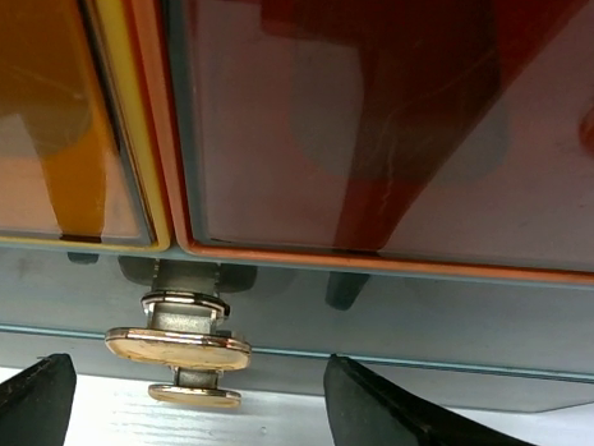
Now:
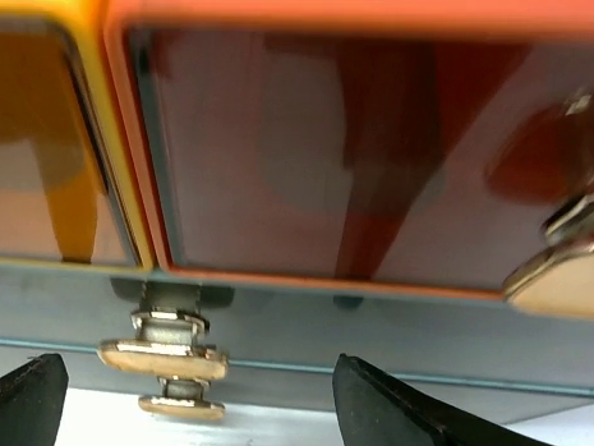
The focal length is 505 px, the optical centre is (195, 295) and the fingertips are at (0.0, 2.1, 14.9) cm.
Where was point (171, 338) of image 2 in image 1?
[187, 325]
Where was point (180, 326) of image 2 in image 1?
[198, 312]
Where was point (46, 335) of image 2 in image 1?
[49, 320]
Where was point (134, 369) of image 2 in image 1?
[145, 359]
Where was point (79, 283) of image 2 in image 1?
[84, 263]
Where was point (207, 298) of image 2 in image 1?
[227, 279]
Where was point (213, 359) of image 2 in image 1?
[235, 349]
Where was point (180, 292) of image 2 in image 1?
[197, 271]
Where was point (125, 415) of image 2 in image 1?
[134, 402]
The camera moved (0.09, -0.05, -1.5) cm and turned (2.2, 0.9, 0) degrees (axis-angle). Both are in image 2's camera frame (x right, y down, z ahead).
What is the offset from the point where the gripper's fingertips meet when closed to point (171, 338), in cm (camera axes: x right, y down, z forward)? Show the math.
In image 1: (187, 325)
Lens distortion: small
Without the rotation = (187, 325) rotated by (-2.2, -0.9, 0) degrees = (179, 345)
Shift in x = 179 - 171 = 8 px, too small to triangulate
Depth by eye ~ 14.8 cm
Right of the camera = (x - centre x) * depth / focal length = (171 - 195) * 14.8 / 505 = -0.7 cm
Down from the camera = (y - centre y) * depth / focal length = (338 - 295) * 14.8 / 505 = 1.3 cm
From the fingertips = (right, down, depth) - fingertips = (-0.7, 1.3, 14.8) - (0.0, 2.1, 14.9) = (-0.7, -0.8, -0.1) cm
Is that point where the fingertips would close? maybe
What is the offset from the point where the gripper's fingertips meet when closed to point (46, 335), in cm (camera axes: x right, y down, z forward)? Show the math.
In image 1: (49, 320)
Lens distortion: small
Without the rotation = (49, 320) rotated by (-2.2, -0.9, 0) degrees = (40, 340)
Shift in x = 40 - 46 = -6 px, too small to triangulate
Depth by eye ~ 18.5 cm
Right of the camera = (x - centre x) * depth / focal length = (46 - 195) * 18.5 / 505 = -5.5 cm
Down from the camera = (y - centre y) * depth / focal length = (335 - 295) * 18.5 / 505 = 1.5 cm
From the fingertips = (right, down, depth) - fingertips = (-5.5, 1.5, 18.5) - (0.0, 2.1, 14.9) = (-5.5, -0.6, 3.6) cm
Is that point where the fingertips would close? no
